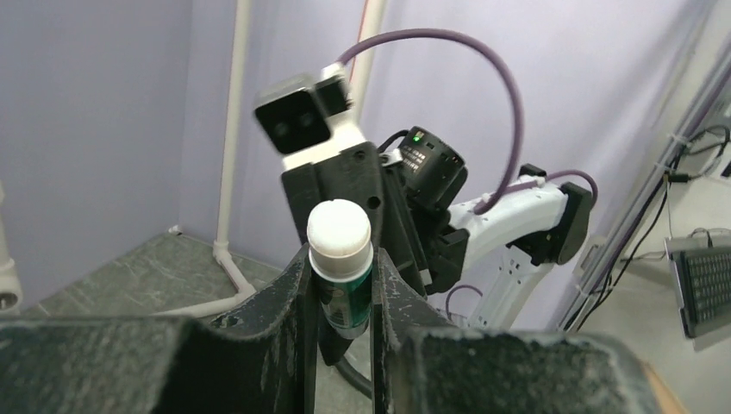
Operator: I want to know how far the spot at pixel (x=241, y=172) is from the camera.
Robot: Approximately 91.4 centimetres.
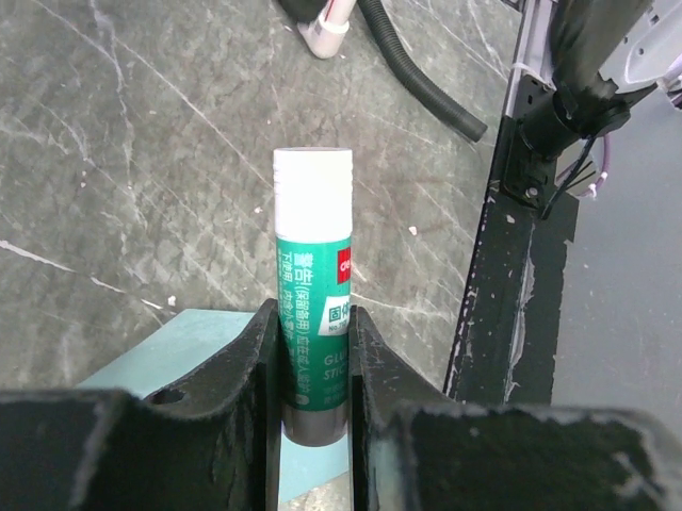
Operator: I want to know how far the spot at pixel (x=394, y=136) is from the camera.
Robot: Approximately 51.2 centimetres.
